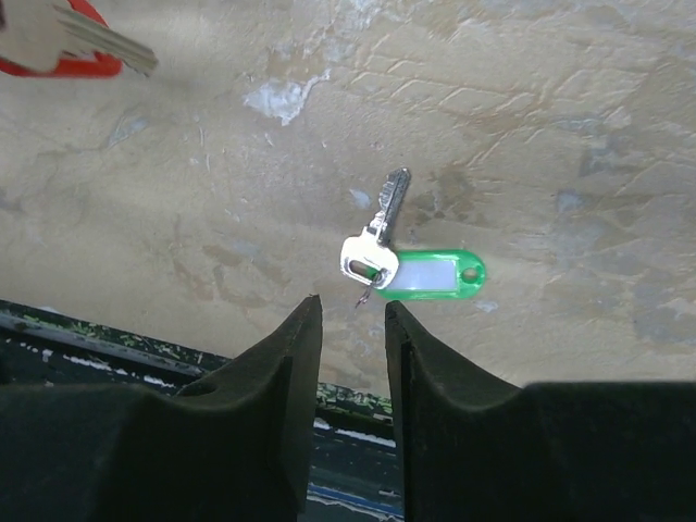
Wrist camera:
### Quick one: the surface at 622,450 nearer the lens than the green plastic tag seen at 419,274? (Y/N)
Y.

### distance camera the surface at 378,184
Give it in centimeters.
16.6 centimeters from the camera.

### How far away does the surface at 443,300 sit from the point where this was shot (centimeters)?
18.6 centimeters from the camera.

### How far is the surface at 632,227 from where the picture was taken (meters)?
It's roughly 0.153 meters from the lens.

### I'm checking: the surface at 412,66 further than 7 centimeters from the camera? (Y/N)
Y.

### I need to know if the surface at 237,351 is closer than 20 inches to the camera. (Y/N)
Y.

